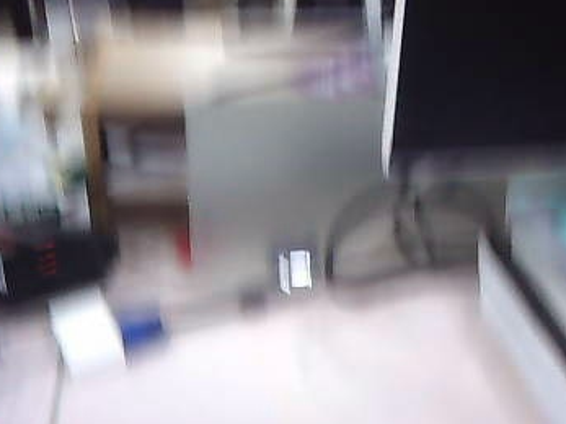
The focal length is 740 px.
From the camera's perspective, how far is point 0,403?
19.87 inches

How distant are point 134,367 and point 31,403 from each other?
72mm

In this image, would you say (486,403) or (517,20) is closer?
(517,20)

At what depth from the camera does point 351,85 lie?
1.910ft

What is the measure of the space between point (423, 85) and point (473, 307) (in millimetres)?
272

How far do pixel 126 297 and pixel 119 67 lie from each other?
0.22m

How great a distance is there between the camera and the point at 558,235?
510 millimetres

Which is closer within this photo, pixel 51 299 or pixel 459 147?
pixel 459 147

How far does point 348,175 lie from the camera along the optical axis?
1.986ft

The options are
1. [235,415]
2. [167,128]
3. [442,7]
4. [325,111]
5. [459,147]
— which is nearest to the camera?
[442,7]

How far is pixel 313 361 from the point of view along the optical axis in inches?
21.65

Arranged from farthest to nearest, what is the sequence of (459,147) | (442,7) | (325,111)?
1. (325,111)
2. (459,147)
3. (442,7)

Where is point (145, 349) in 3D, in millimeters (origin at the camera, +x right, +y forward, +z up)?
(-102, 557, -103)

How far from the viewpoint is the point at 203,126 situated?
1.859 ft

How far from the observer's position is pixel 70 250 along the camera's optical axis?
599 millimetres

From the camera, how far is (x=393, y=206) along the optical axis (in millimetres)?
623

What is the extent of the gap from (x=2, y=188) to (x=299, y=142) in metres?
0.26

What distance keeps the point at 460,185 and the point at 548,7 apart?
24.9cm

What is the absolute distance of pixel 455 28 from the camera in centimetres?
38.2

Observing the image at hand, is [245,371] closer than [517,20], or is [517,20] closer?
[517,20]

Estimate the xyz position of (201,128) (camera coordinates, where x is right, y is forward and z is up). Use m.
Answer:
(-0.063, 0.567, 0.065)

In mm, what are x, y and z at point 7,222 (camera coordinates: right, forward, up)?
(-226, 607, -9)

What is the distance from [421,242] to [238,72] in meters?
0.21
